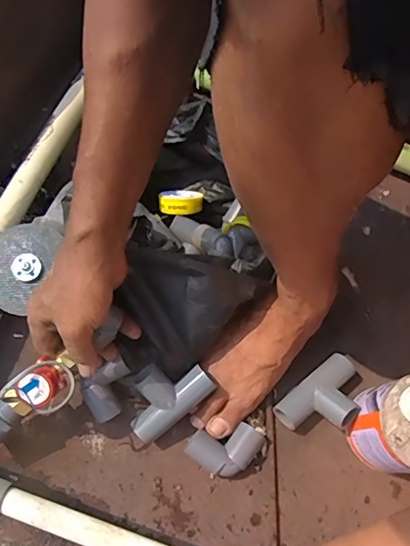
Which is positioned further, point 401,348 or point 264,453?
point 401,348

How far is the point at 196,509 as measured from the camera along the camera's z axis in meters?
0.510

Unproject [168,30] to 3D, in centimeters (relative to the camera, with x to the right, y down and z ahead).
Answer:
(-2.8, -17.2, 38.0)

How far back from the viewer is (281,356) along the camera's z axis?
1.751ft

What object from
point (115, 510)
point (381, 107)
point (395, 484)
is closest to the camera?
point (381, 107)

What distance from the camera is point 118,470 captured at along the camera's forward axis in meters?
0.518

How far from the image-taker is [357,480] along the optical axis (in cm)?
54.8

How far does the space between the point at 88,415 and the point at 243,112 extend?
0.385 metres

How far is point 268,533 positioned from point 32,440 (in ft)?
0.937

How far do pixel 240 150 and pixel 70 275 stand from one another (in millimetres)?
177

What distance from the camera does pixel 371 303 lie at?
2.099 feet

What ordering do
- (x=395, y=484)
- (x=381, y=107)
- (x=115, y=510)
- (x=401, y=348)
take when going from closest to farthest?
(x=381, y=107) < (x=115, y=510) < (x=395, y=484) < (x=401, y=348)

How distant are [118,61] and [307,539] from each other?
19.70 inches

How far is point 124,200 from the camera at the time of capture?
420 millimetres

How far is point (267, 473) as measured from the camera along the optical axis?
0.529m

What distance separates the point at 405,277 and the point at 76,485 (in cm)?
48.6

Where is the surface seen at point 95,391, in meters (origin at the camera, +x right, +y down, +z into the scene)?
(-0.119, 0.129, 0.507)

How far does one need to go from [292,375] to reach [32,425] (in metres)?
0.308

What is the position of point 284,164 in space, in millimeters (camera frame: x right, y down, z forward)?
(48, -65, 322)

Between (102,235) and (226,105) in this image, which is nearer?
(226,105)

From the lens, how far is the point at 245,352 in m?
0.539

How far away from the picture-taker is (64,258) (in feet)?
1.335

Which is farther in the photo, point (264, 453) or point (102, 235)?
point (264, 453)
